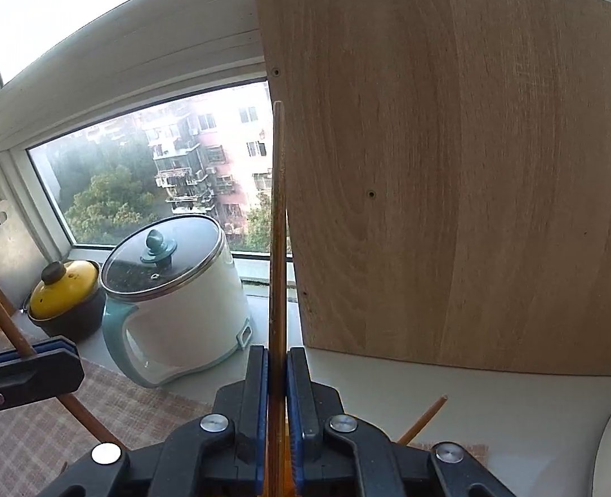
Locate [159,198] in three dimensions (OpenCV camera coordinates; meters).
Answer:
(-0.260, -0.092, 0.578)

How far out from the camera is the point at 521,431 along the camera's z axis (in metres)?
0.288

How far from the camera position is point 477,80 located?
240 mm

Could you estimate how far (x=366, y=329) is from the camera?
1.302ft

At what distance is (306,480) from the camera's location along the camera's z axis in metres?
0.065

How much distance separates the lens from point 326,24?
0.848 ft

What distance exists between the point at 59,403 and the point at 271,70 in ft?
1.739

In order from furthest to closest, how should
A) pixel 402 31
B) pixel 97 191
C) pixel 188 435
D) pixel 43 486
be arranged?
pixel 97 191 → pixel 43 486 → pixel 402 31 → pixel 188 435

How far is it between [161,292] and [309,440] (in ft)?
1.022

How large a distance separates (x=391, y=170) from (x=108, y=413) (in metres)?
0.454

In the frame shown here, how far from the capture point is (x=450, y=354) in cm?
37.3

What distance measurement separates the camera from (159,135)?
0.496 metres

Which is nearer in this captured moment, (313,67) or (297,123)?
(313,67)

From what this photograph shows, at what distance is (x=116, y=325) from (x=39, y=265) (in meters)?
0.556

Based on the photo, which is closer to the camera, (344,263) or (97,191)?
(344,263)

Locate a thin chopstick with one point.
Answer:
(277, 239)

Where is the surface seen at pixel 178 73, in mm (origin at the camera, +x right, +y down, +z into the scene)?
(-144, -208, 350)

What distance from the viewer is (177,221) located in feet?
1.517
